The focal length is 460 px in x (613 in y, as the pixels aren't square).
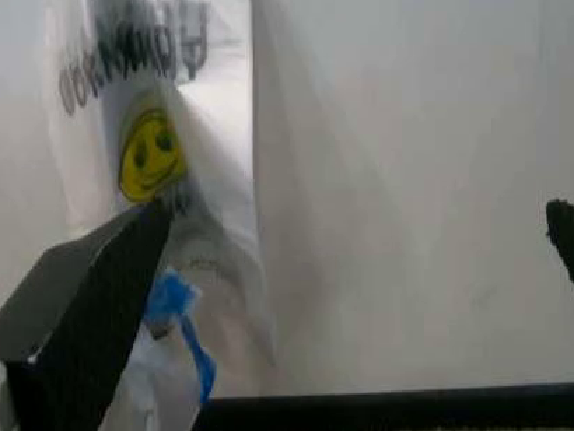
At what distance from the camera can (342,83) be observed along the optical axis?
431 mm

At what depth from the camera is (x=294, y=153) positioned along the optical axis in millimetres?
478

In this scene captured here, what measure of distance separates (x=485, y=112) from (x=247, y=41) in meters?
0.227

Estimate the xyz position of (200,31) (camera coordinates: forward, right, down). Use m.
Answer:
(0.404, -0.076, -0.122)

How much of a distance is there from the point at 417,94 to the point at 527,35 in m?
0.099

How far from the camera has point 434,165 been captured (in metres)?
0.456

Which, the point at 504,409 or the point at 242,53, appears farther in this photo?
the point at 504,409

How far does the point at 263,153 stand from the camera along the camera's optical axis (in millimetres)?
473

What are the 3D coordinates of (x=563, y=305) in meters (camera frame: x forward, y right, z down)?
(0.495, 0.310, 0.076)

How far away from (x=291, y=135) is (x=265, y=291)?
0.124 m

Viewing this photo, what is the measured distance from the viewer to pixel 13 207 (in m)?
0.544

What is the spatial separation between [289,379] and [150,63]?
0.353 metres

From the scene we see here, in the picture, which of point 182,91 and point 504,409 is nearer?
point 182,91

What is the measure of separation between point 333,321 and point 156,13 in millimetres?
329

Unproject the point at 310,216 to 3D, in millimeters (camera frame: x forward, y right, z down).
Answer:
(505, 26, 1)

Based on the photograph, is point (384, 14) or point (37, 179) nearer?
point (384, 14)

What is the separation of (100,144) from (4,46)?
0.451 feet

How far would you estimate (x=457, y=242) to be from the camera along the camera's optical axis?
0.488m

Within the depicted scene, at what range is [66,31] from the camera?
0.437m

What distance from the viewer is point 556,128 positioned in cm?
41.4

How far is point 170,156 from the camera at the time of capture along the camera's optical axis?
45.9 cm
